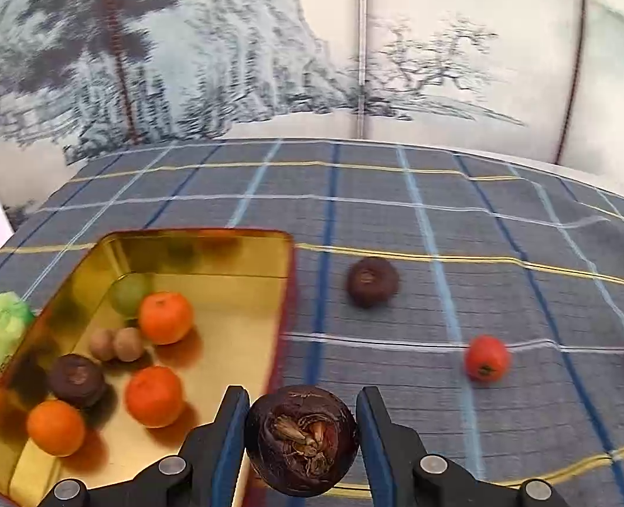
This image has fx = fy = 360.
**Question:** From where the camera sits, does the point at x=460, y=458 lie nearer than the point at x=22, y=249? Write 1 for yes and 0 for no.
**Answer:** 1

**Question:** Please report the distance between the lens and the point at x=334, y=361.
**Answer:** Roughly 23.5 cm from the viewpoint.

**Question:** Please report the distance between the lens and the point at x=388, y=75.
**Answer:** It's 67.3 cm away.

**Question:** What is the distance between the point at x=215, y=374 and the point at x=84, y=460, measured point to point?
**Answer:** Roughly 10.9 cm.

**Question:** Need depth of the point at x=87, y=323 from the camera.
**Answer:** Around 25.4 cm.

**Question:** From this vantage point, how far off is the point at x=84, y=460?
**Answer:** Somewhere near 16.5 cm.

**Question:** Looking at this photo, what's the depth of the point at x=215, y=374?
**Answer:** About 22.6 cm from the camera.

